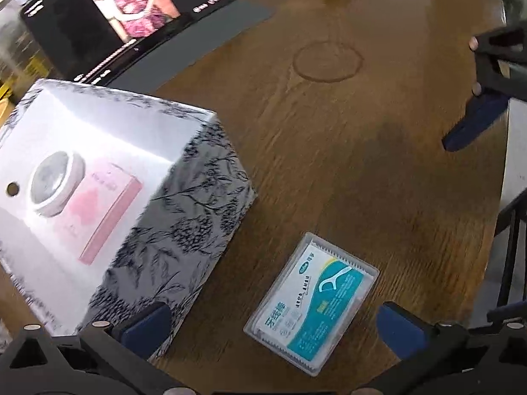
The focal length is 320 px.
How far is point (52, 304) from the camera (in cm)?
16.8
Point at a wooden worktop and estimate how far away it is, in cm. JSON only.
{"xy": [351, 149], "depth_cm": 26.0}
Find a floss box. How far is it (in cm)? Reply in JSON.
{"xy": [310, 302], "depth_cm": 19.4}
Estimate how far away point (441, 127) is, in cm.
25.2
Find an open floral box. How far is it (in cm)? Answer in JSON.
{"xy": [173, 229], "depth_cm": 17.6}
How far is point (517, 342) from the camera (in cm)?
7.3
